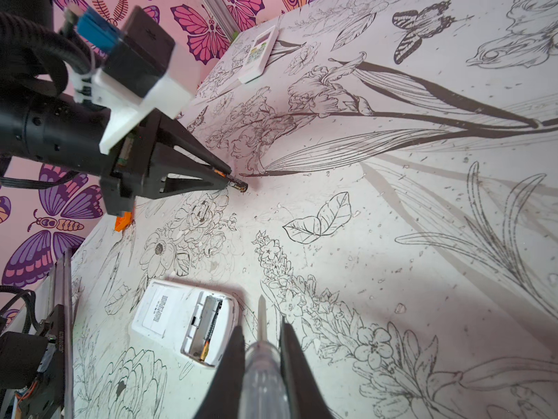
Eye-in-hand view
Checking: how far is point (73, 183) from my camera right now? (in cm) 53.9
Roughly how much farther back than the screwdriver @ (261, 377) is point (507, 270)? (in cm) 6.8
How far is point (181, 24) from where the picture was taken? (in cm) 60.6
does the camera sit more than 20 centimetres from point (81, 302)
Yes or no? yes
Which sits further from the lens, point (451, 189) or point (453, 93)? point (453, 93)
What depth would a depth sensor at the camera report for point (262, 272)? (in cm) 21.8
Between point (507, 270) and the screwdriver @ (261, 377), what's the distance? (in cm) 14.4
